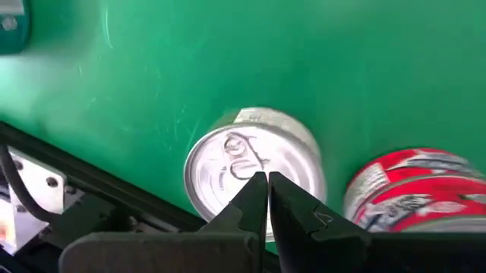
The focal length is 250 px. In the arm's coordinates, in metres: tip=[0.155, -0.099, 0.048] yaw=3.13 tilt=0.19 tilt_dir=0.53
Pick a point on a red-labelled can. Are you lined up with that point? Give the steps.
Red-labelled can: pixel (415, 186)
Where the gripper would land: (276, 128)
Error right in the image ≈ 0.071 m
Error up in the image ≈ -0.009 m
Image right, in the arm's axes = (cos(yaw), sin(yaw)) = (cos(3.13), sin(3.13)) = (-1.000, 0.012)
Image up, in the arm's axes = (-sin(yaw), cos(yaw)) = (-0.012, -1.000)
Move = error right · image right + error up · image up = 0.071 · (-1.000, 0.012) + (-0.009) · (-0.012, -1.000) = (-0.071, 0.010) m
New position = tip + move = (0.155, -0.099) + (-0.071, 0.010) = (0.084, -0.089) m
Length of the move = √((-0.071)² + 0.010²) = 0.072 m
Lined up (within 0.02 m)? 0.072 ≥ 0.02, so no
